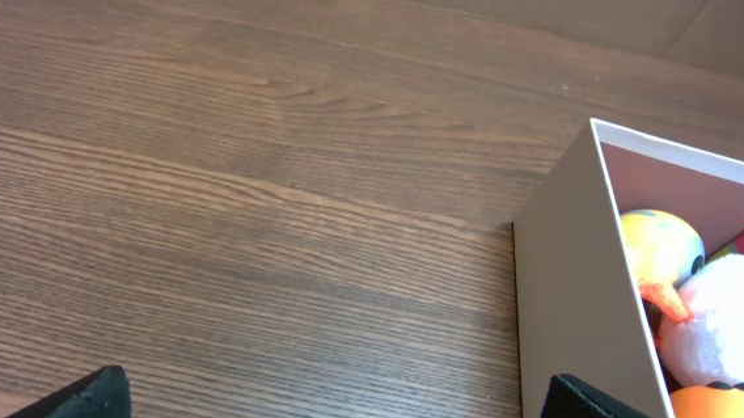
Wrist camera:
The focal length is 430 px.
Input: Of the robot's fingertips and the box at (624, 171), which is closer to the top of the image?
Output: The box at (624, 171)
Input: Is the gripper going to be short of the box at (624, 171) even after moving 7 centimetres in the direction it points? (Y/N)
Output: Y
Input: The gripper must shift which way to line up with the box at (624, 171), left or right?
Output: Right!
